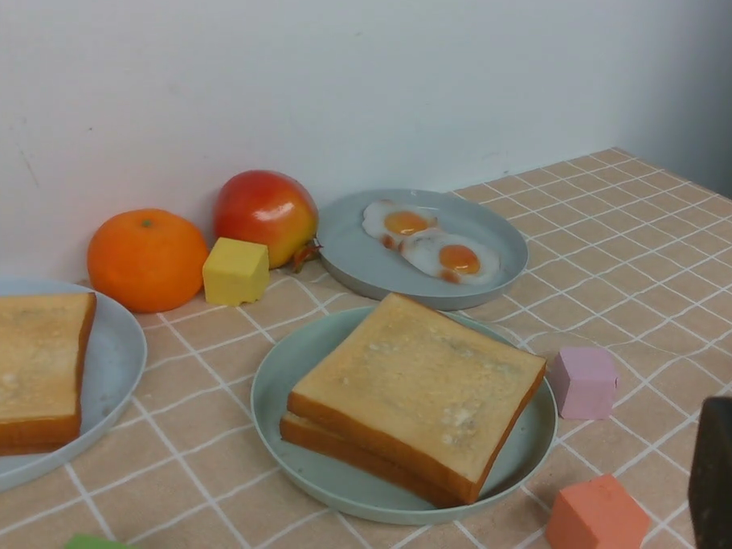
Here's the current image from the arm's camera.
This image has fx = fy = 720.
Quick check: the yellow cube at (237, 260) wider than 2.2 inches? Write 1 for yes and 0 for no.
0
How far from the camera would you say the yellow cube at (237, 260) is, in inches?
Estimated at 20.1 inches.
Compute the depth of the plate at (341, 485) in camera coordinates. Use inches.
I'd say 15.5 inches.
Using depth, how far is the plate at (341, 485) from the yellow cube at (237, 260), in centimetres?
My estimate is 19.4 centimetres.
